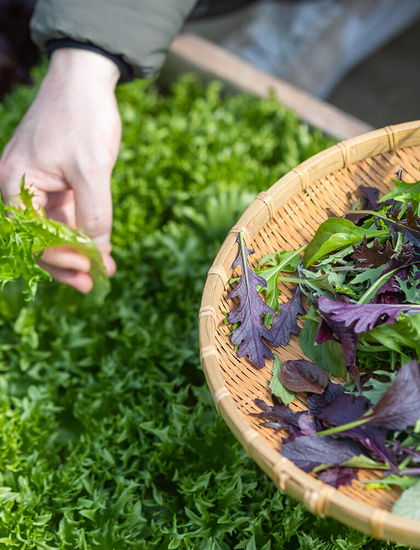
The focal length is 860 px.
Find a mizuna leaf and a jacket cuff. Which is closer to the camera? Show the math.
Mizuna leaf: pixel (249, 311), depth ≈ 65.7 cm
Jacket cuff: pixel (97, 50), depth ≈ 79.2 cm
Compare the depths: 65.7 < 79.2
Answer: mizuna leaf
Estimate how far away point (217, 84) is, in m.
1.141
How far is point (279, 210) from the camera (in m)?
0.715
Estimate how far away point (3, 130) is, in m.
1.069
